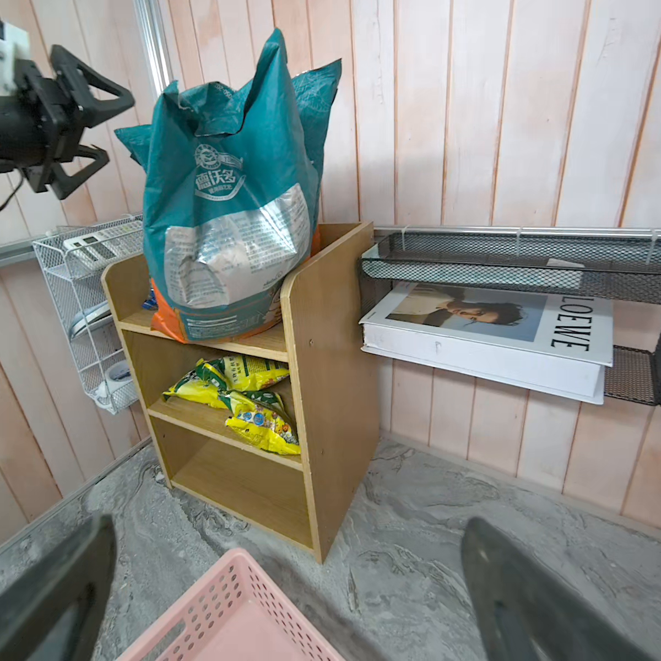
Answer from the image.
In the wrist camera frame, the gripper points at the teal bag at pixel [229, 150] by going up.
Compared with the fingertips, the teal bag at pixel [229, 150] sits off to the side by 0.057 m to the left.
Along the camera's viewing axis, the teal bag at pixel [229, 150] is 0.343 m out.
